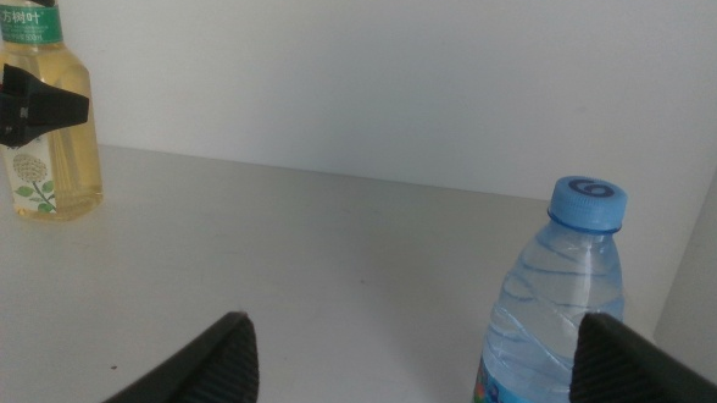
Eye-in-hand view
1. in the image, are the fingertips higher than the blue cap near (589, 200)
No.
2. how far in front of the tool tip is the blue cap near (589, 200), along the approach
The blue cap near (589, 200): 12 cm.
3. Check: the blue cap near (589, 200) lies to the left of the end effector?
No
